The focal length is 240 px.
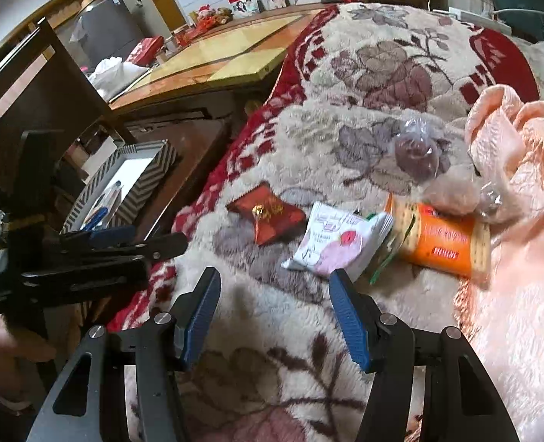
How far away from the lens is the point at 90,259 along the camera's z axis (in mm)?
108

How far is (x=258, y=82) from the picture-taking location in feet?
1.58

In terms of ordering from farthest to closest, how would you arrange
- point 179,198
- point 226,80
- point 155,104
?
point 155,104
point 226,80
point 179,198

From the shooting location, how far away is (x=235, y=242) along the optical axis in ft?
0.75

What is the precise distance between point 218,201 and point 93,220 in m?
0.22

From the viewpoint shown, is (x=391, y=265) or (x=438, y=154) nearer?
(x=391, y=265)

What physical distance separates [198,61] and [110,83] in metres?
0.79

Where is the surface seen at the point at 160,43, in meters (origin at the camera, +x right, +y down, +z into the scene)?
(-0.766, -1.216, 1.140)

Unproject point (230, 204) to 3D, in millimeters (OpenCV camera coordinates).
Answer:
(-44, -18, 251)

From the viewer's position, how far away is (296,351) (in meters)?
0.17

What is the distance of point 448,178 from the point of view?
0.538ft

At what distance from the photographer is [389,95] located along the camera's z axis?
30.5cm

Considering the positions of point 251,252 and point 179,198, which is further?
point 179,198

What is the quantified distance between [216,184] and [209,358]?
22.3 cm

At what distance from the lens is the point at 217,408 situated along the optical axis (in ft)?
0.52

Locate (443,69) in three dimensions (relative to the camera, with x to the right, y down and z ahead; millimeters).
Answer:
(261, -230, 232)

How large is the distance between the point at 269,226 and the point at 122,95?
1.33 metres

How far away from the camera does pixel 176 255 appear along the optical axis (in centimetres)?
17.2

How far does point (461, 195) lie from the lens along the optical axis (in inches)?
5.91

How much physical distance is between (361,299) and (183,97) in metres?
0.78

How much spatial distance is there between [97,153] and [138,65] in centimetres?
129.2

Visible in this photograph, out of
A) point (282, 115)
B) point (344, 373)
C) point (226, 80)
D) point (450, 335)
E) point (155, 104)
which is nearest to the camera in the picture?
point (450, 335)
